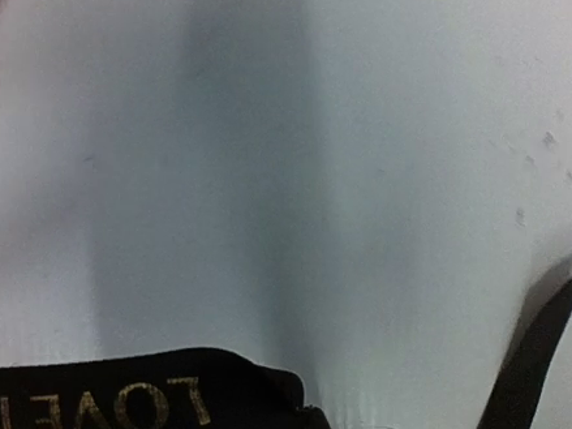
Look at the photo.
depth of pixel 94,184 Estimated at 0.138 metres.
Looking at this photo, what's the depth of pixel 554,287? I'd estimate 0.156 metres.
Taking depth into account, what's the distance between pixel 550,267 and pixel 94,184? 0.171 metres or so.
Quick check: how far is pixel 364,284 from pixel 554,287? Just about 0.082 metres.
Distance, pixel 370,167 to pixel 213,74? They're about 0.061 metres apart.
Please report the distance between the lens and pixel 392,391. 0.149 metres, roughly.
